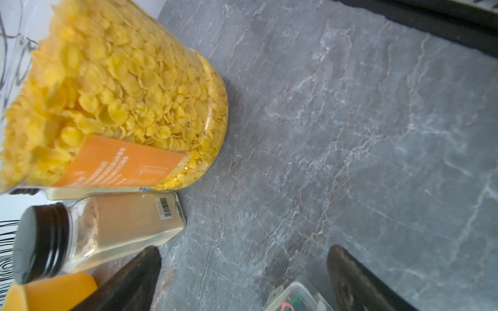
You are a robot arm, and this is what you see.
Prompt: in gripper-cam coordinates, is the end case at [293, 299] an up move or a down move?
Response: Down

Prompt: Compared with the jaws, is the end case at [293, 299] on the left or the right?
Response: Right

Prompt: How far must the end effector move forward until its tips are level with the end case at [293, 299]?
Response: 0.3 inches

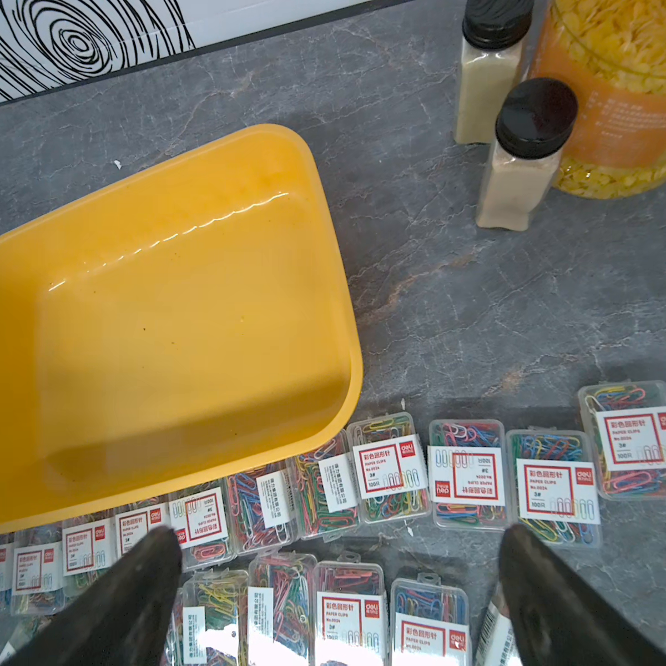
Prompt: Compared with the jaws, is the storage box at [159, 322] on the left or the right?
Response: Left

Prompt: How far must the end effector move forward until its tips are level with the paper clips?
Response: 5.1 inches

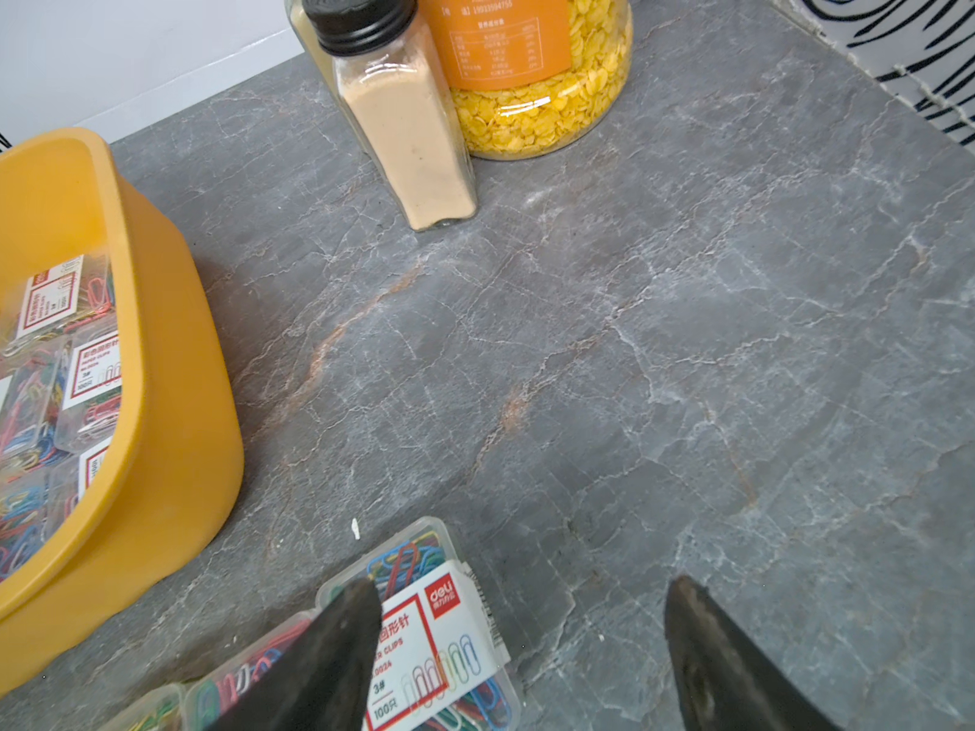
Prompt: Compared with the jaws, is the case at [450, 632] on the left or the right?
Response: Left

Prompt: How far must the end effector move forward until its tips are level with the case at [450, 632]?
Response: 0.8 inches

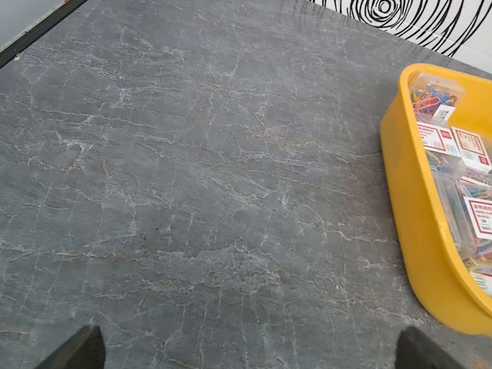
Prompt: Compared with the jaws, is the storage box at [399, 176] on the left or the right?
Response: Right

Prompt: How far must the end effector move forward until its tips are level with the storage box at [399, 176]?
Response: 7.2 inches

